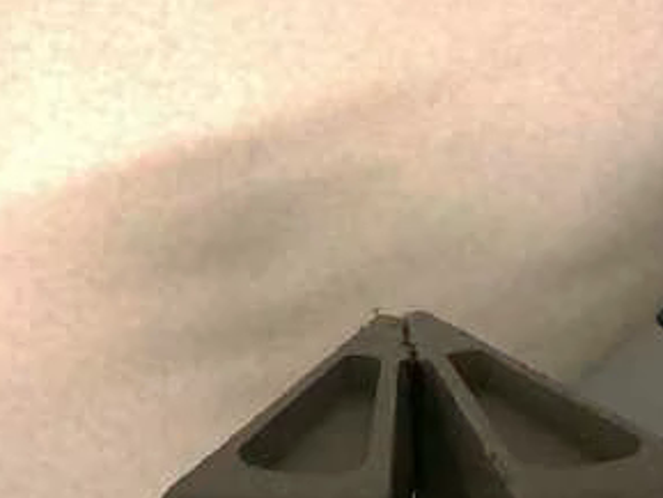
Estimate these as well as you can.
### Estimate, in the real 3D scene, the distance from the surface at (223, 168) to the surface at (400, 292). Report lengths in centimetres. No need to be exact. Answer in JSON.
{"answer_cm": 5}

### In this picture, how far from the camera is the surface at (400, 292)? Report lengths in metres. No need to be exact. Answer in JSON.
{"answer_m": 0.21}

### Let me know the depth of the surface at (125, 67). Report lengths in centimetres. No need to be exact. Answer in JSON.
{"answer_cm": 20}

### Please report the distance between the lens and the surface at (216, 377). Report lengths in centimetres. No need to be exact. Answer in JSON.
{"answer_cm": 21}

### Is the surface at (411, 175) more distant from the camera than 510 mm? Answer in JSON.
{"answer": false}

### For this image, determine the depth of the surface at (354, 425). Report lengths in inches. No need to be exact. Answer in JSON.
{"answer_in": 4}

